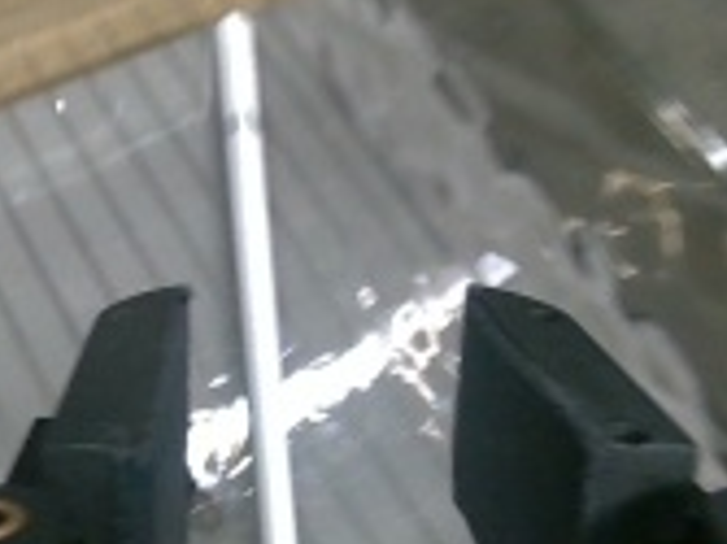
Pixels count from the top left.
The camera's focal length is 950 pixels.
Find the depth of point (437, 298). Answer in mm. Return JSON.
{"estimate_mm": 204}
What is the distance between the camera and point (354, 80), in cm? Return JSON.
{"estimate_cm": 22.2}
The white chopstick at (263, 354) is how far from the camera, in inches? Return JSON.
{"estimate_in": 7.6}
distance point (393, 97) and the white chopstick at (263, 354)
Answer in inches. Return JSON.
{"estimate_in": 2.7}
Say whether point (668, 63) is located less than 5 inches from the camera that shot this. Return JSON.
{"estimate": false}
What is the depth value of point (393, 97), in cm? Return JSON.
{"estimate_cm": 21.9}
